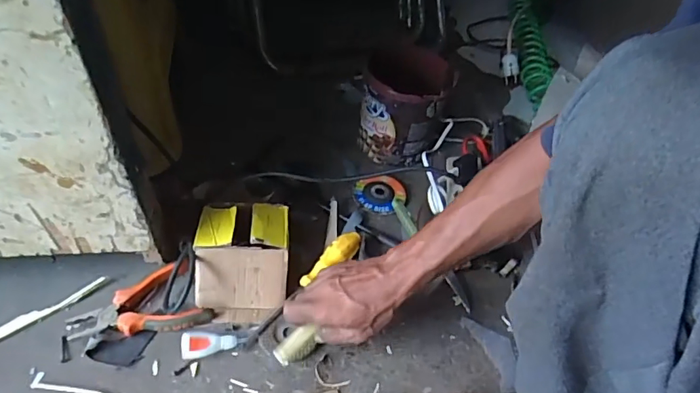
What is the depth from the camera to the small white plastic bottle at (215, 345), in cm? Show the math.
Opposite edges: (180, 343), (245, 340)
Actual size across the view ≈ 7.6 cm
Size in pixels = √((245 - 180)² + (343 - 340)²) = 65 px
Focal length ≈ 490 px
Depth = focal length × actual size / size in pixels = 490 × 7.6 / 65 = 57.3 cm
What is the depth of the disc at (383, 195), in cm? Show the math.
Opposite edges: (353, 195), (407, 195)
Actual size across the view ≈ 8.6 cm
Size in pixels = 407 - 353 = 54 px
Depth = focal length × actual size / size in pixels = 490 × 8.6 / 54 = 78.0 cm
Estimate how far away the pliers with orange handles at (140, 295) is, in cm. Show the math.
Opposite edges: (66, 339), (214, 313)
Actual size across the view ≈ 18.5 cm
Size in pixels = √((214 - 66)² + (339 - 313)²) = 150 px
Depth = focal length × actual size / size in pixels = 490 × 18.5 / 150 = 60.4 cm
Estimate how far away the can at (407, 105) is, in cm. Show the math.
Opposite edges: (402, 45), (402, 162)
Actual size across the view ≈ 19.9 cm
Size in pixels = 162 - 45 = 117 px
Depth = focal length × actual size / size in pixels = 490 × 19.9 / 117 = 83.3 cm
